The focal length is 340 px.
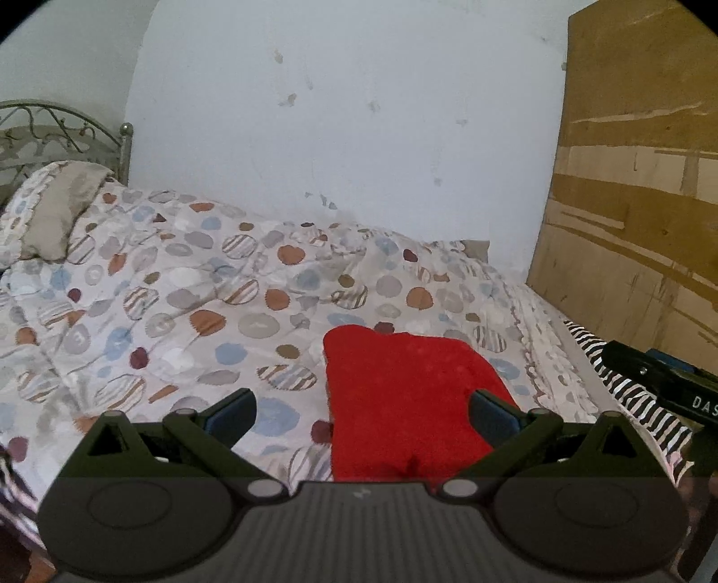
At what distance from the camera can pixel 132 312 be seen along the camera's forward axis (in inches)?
18.77

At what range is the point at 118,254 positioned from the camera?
0.576m

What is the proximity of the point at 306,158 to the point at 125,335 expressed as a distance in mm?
1281

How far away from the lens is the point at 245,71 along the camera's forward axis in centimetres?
127.0

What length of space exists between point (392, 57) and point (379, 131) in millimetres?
413

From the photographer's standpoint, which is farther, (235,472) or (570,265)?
(570,265)

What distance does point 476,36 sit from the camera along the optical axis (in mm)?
1205

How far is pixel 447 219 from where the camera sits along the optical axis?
159.1cm

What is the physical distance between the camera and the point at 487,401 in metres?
0.122

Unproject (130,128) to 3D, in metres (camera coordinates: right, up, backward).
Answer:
(-1.284, 1.009, -1.293)

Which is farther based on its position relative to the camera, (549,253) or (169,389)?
(549,253)

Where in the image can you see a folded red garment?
(404, 399)

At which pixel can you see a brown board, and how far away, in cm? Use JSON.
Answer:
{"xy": [637, 202], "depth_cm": 86.4}

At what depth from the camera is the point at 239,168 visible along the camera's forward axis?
1.469 m

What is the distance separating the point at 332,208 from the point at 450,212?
586 millimetres

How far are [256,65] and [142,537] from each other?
5.974 ft

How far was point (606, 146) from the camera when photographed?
3.337 feet

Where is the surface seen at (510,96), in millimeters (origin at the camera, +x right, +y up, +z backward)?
(762, 1108, -1333)

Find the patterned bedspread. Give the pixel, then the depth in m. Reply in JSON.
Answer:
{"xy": [202, 323], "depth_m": 0.508}

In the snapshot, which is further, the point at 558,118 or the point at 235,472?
the point at 558,118
